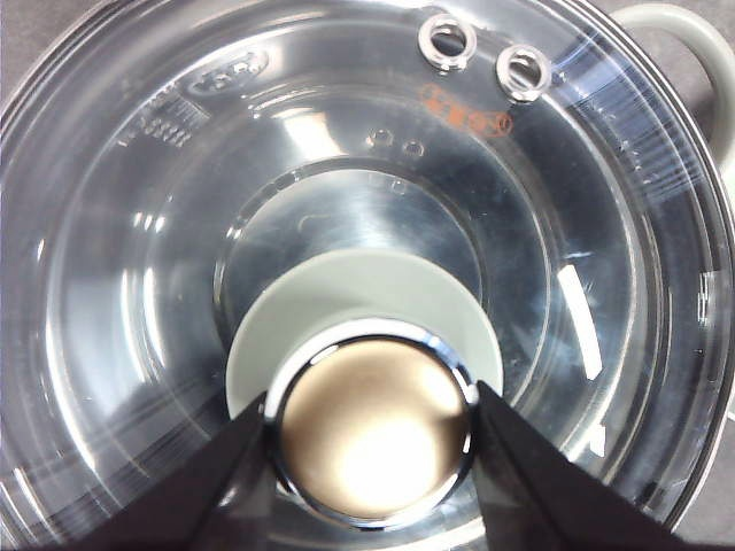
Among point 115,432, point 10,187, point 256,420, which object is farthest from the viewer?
point 115,432

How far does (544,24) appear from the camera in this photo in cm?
14.3

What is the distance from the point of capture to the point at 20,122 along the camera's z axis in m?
0.14

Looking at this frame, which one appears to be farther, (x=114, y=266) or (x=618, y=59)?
(x=114, y=266)

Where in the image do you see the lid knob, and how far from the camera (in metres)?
[373,426], 0.102 metres

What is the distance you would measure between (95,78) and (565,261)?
0.624ft

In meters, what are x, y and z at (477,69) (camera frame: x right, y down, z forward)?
(0.027, -0.058, 0.148)

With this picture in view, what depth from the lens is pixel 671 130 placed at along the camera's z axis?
158mm

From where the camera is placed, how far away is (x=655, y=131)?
0.16 metres

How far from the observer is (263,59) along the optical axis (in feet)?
0.51

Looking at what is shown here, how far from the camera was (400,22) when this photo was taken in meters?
0.14

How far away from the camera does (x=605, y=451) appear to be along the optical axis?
196 millimetres

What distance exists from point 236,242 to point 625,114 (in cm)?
17.5

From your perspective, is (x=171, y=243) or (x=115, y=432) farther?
(x=171, y=243)

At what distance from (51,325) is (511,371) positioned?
194 millimetres

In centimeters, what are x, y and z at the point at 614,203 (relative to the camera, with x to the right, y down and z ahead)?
(8.2, -2.5, 18.6)

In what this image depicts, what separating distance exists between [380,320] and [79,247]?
12.6 cm

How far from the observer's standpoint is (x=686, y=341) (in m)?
0.18
